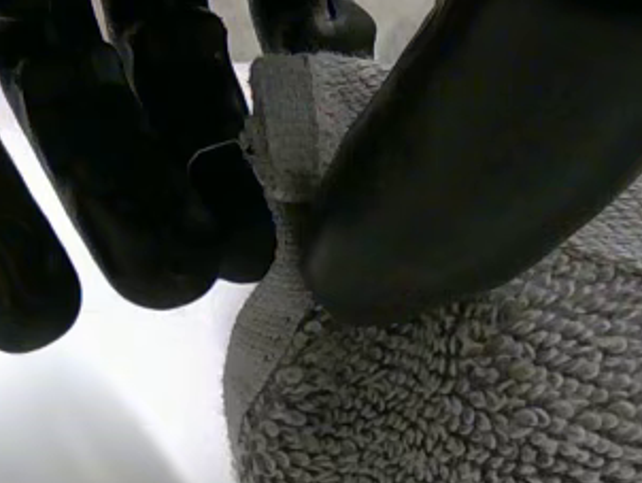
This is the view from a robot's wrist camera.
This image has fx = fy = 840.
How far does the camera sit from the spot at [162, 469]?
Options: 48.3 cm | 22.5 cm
22.5 cm

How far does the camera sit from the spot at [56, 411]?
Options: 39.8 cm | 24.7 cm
24.7 cm

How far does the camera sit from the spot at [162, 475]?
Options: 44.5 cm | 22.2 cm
22.2 cm

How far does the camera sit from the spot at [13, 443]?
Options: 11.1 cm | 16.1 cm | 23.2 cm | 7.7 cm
23.2 cm

